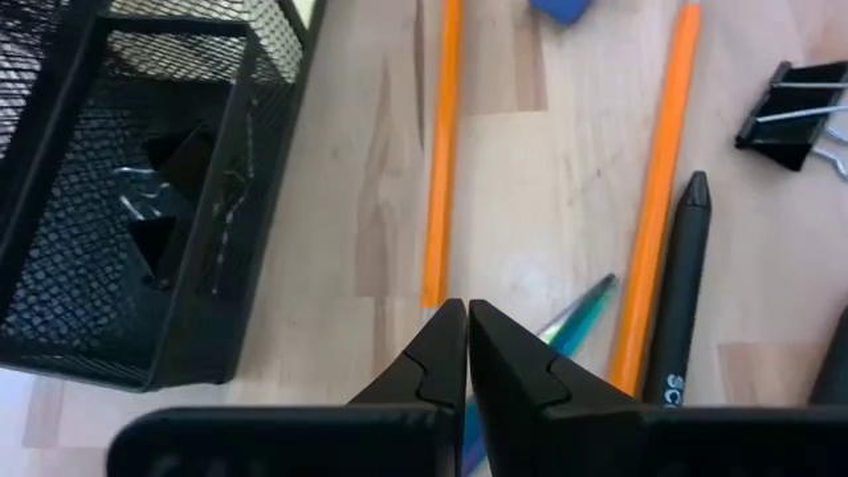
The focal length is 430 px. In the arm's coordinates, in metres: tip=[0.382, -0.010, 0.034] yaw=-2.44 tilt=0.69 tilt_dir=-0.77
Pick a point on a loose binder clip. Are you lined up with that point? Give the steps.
Loose binder clip: at (793, 113)
Going straight down, the gripper lands at: (467, 332)
Error right in the image ≈ 0.105 m
Error up in the image ≈ 0.066 m
Image right, in the arm's axes = (cos(yaw), sin(yaw)) = (cos(-2.44), sin(-2.44)) = (-0.764, -0.645)
Image up, in the arm's axes = (-sin(yaw), cos(yaw)) = (0.645, -0.764)
Move = error right × image right + error up × image up = 0.105 × (-0.764, -0.645) + 0.066 × (0.645, -0.764) = (-0.038, -0.118) m
Target = tip + move = (0.382, -0.010) + (-0.038, -0.118) = (0.344, -0.128) m
Length of the move = √((-0.038)² + (-0.118)²) = 0.124 m
Lined up (within 0.02 m)? 0.124 ≥ 0.02, so no
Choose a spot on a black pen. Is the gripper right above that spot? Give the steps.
Black pen: at (683, 286)
Going straight down, the gripper lands at: (467, 332)
Error right in the image ≈ 0.064 m
Error up in the image ≈ 0.010 m
Image right, in the arm's axes = (cos(yaw), sin(yaw)) = (cos(-2.44), sin(-2.44)) = (-0.764, -0.645)
Image up, in the arm's axes = (-sin(yaw), cos(yaw)) = (0.645, -0.764)
Move = error right × image right + error up × image up = 0.064 × (-0.764, -0.645) + 0.010 × (0.645, -0.764) = (-0.042, -0.049) m
Target = tip + move = (0.382, -0.010) + (-0.042, -0.049) = (0.340, -0.059) m
Length of the move = √((-0.042)² + (-0.049)²) = 0.065 m
Lined up (within 0.02 m)? 0.065 ≥ 0.02, so no
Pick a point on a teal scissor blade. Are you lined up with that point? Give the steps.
Teal scissor blade: at (582, 308)
Going straight down, the gripper lands at: (467, 332)
Error right in the image ≈ 0.036 m
Error up in the image ≈ 0.007 m
Image right, in the arm's axes = (cos(yaw), sin(yaw)) = (cos(-2.44), sin(-2.44)) = (-0.764, -0.645)
Image up, in the arm's axes = (-sin(yaw), cos(yaw)) = (0.645, -0.764)
Move = error right × image right + error up × image up = 0.036 × (-0.764, -0.645) + 0.007 × (0.645, -0.764) = (-0.023, -0.029) m
Target = tip + move = (0.382, -0.010) + (-0.023, -0.029) = (0.359, -0.039) m
Length of the move = √((-0.023)² + (-0.029)²) = 0.037 m
Lined up (within 0.02 m)? 0.037 ≥ 0.02, so no
